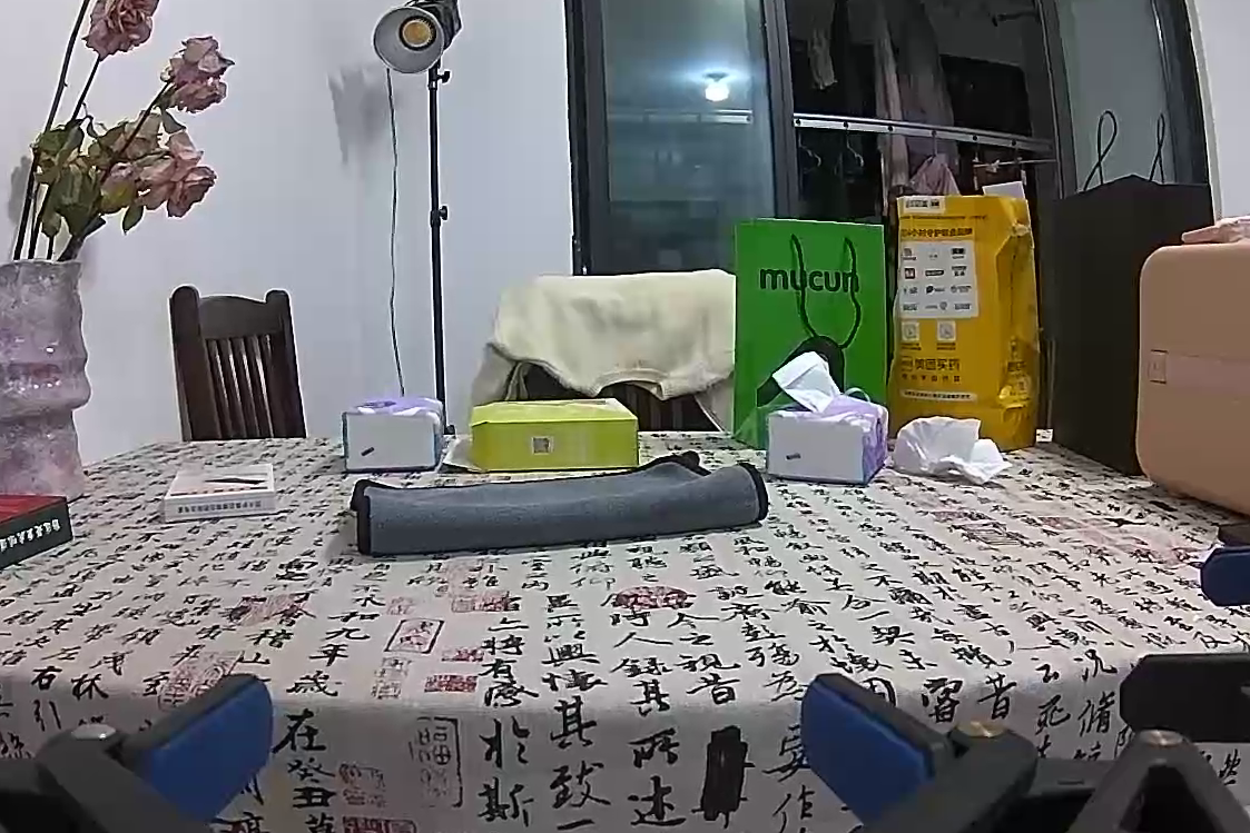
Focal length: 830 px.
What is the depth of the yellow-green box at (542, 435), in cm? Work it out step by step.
Real size: about 16.8 cm
Edge pixels: (469, 437), (636, 434)
Size in pixels = sqrt((636 - 469)^2 + (437 - 434)^2) = 167 px
Depth = focal length * real size / size in pixels = 830 * 16.8 / 167 = 83.5 cm
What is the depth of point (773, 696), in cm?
32.5
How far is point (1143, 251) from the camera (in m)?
0.68
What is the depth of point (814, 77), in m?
3.24
